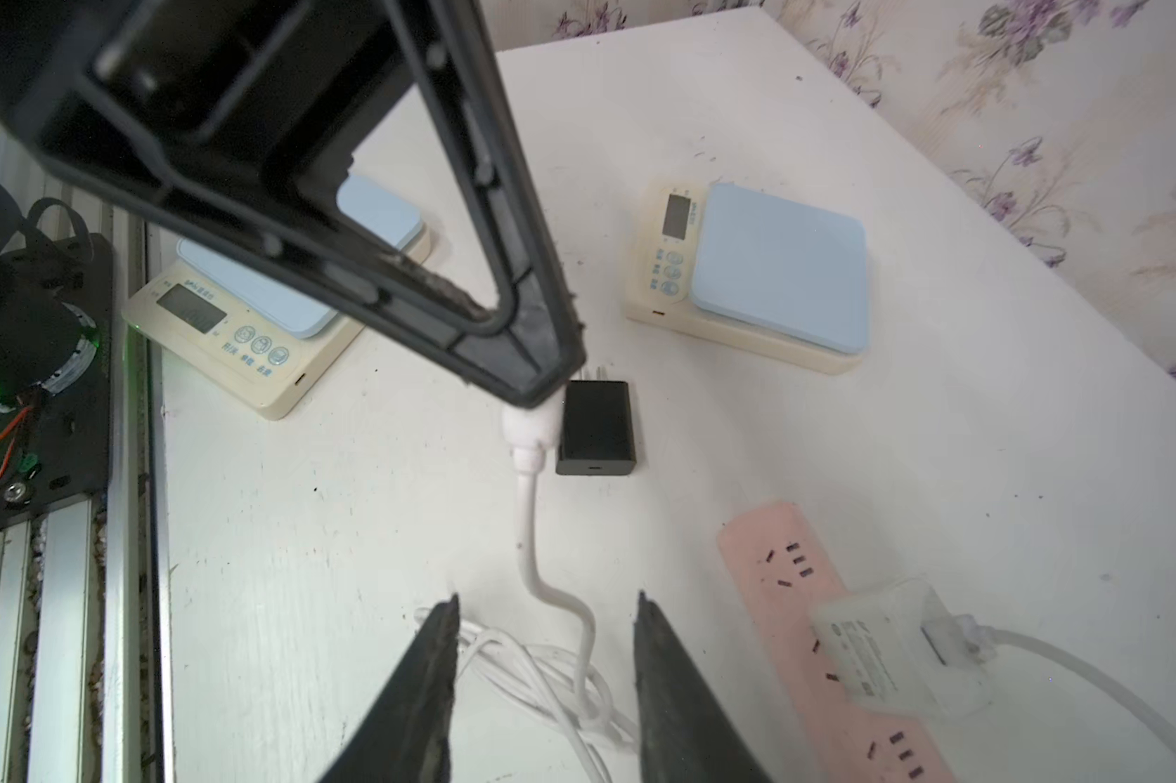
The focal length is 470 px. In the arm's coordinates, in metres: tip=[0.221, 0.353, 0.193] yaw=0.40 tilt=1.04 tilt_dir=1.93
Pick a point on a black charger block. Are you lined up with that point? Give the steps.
Black charger block: at (595, 430)
Where the gripper would land if lowered straight down: (519, 664)
Gap right in the picture ≈ 0.041 m
Gap up in the picture ≈ 0.112 m
Picture right, in the arm's axes = (cos(yaw), sin(yaw)) = (cos(0.40), sin(0.40)) = (0.921, 0.389)
Picture up, in the arm's axes = (-sin(yaw), cos(yaw)) = (-0.389, 0.921)
Move = gap right * picture right + gap up * picture up = 0.041 * (0.921, 0.389) + 0.112 * (-0.389, 0.921) = (-0.006, 0.119) m
Goal = tip + move = (0.221, 0.353) + (-0.006, 0.119) = (0.215, 0.472) m
Distance to move = sqrt((-0.006)^2 + 0.119^2) = 0.119 m
Lined up (within 0.02 m)? 0.119 >= 0.02, so no
